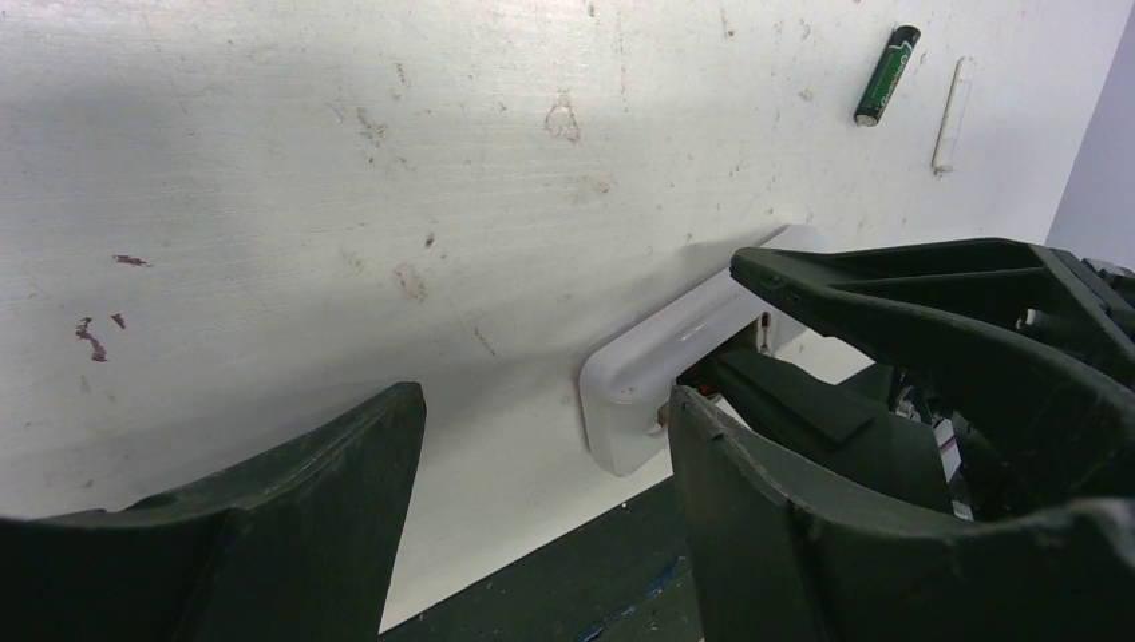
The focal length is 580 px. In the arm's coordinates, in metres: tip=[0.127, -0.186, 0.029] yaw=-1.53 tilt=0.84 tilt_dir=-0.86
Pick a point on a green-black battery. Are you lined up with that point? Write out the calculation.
Green-black battery: at (904, 39)
Where the gripper would land, going straight down: (492, 361)
Error right in the picture ≈ 0.208 m
Error up in the picture ≈ 0.093 m
Picture right, in the arm's axes = (cos(yaw), sin(yaw)) = (cos(-1.53), sin(-1.53)) = (0.041, -0.999)
Picture up, in the arm's axes = (-sin(yaw), cos(yaw)) = (0.999, 0.041)
Move = error right × picture right + error up × picture up = 0.208 × (0.041, -0.999) + 0.093 × (0.999, 0.041) = (0.101, -0.204) m
Target = tip + move = (0.127, -0.186) + (0.101, -0.204) = (0.228, -0.390) m
Distance to move = √(0.101² + (-0.204)²) = 0.228 m
Lined up (within 0.02 m)? 0.228 ≥ 0.02, so no
